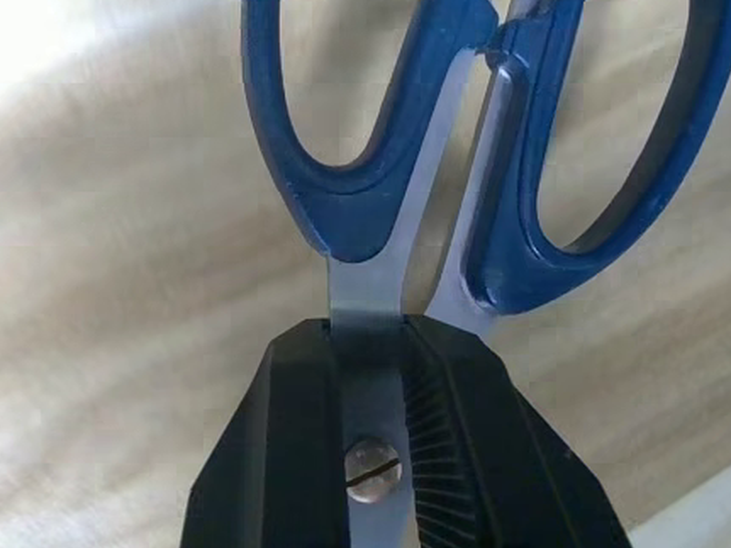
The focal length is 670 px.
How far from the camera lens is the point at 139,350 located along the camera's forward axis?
0.12 m

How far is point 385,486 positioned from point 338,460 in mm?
36

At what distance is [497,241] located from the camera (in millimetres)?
100

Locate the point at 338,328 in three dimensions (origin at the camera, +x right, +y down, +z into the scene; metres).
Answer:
(-0.004, 0.008, 0.094)

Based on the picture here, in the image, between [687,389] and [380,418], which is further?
[687,389]

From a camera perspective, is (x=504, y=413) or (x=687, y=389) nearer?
(x=504, y=413)

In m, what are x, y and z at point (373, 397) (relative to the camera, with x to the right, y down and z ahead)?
(0.001, 0.018, 0.097)

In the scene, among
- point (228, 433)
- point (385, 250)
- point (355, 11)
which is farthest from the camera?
point (355, 11)

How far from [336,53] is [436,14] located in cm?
4.7

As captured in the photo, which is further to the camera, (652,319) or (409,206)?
(652,319)

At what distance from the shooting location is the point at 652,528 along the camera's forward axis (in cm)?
15.0

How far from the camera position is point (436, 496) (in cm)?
7.5

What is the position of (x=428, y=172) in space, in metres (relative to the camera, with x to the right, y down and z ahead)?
(0.009, -0.014, 0.095)

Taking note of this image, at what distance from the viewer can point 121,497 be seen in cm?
12.1

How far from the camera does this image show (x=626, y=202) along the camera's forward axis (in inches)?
4.23

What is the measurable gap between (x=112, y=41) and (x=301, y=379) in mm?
88

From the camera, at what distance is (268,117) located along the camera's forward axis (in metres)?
0.09

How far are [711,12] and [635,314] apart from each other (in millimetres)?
68

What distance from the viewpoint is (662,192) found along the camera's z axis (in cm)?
10.5

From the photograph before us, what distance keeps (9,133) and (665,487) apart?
0.507 ft

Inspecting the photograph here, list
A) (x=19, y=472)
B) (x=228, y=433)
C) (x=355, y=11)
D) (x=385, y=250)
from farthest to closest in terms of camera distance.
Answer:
1. (x=355, y=11)
2. (x=19, y=472)
3. (x=385, y=250)
4. (x=228, y=433)

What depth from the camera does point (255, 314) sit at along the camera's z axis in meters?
0.13
